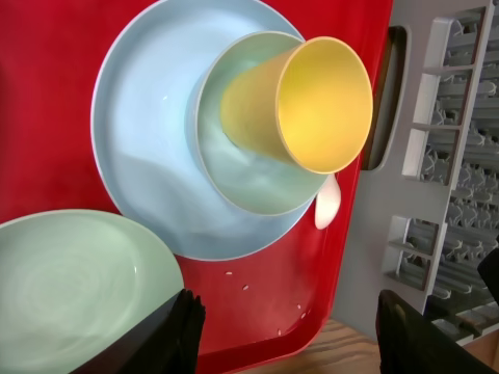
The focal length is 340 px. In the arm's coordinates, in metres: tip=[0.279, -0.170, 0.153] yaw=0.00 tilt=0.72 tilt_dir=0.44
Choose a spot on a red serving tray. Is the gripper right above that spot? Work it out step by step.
Red serving tray: at (26, 72)
Spot straight below the gripper: (136, 205)
Offset right in the image ~ -0.049 m
Offset up in the image ~ 0.078 m
Image right, in the arm's axes = (cos(yaw), sin(yaw)) = (cos(0.00), sin(0.00)) = (1.000, 0.000)
Image up, in the arm's axes = (-sin(yaw), cos(yaw)) = (0.000, 1.000)
Move = offset right * image right + offset up * image up = -0.049 * (1.000, 0.000) + 0.078 * (0.000, 1.000) = (-0.049, 0.078) m
New position = tip + move = (0.279, -0.170) + (-0.049, 0.078) = (0.230, -0.092) m
Distance to move = sqrt((-0.049)**2 + 0.078**2) = 0.092 m
Lined up (within 0.02 m)? 0.092 >= 0.02, so no
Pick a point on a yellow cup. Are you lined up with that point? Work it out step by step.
Yellow cup: at (296, 102)
Spot straight below the gripper: (136, 205)
Offset right in the image ~ 0.110 m
Offset up in the image ~ 0.069 m
Image right, in the arm's axes = (cos(yaw), sin(yaw)) = (cos(0.00), sin(0.00)) = (1.000, 0.000)
Image up, in the arm's axes = (-sin(yaw), cos(yaw)) = (0.000, 1.000)
Move = offset right * image right + offset up * image up = 0.110 * (1.000, 0.000) + 0.069 * (0.000, 1.000) = (0.110, 0.069) m
New position = tip + move = (0.279, -0.170) + (0.110, 0.069) = (0.389, -0.101) m
Distance to move = sqrt(0.110**2 + 0.069**2) = 0.130 m
Lined up (within 0.02 m)? 0.130 >= 0.02, so no
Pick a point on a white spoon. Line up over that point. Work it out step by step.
White spoon: at (329, 196)
Spot straight below the gripper: (136, 205)
Offset right in the image ~ 0.173 m
Offset up in the image ~ -0.014 m (measured parallel to the ground, though from here the point appears above the landing spot)
Image right, in the arm's axes = (cos(yaw), sin(yaw)) = (cos(0.00), sin(0.00)) = (1.000, 0.000)
Image up, in the arm's axes = (-sin(yaw), cos(yaw)) = (0.000, 1.000)
Move = offset right * image right + offset up * image up = 0.173 * (1.000, 0.000) + (-0.014) * (0.000, 1.000) = (0.173, -0.014) m
New position = tip + move = (0.279, -0.170) + (0.173, -0.014) = (0.452, -0.184) m
Distance to move = sqrt(0.173**2 + (-0.014)**2) = 0.174 m
Already lined up (within 0.02 m)? 0.174 >= 0.02, so no
